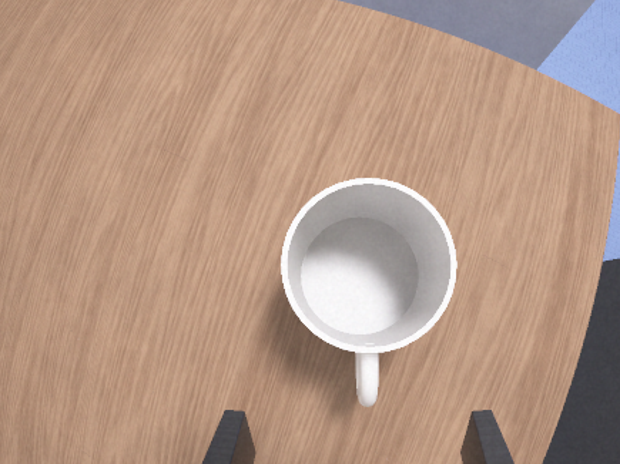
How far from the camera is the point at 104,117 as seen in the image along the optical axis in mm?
323

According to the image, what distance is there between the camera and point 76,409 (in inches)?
11.06

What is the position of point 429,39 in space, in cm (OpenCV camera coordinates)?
(10.0, -17.0, 31.8)

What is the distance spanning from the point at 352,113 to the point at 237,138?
0.300 ft

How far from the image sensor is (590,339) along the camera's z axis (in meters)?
0.668

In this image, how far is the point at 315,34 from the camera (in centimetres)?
32.4

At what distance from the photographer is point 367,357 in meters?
0.202

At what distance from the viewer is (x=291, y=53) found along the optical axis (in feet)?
1.055

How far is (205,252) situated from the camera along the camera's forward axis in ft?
0.971

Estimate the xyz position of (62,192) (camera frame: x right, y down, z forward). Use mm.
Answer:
(-219, -38, 314)

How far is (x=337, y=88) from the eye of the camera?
1.026 ft

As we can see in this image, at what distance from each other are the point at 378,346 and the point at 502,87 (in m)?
0.250

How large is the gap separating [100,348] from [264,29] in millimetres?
298

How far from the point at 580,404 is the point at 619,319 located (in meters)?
0.186

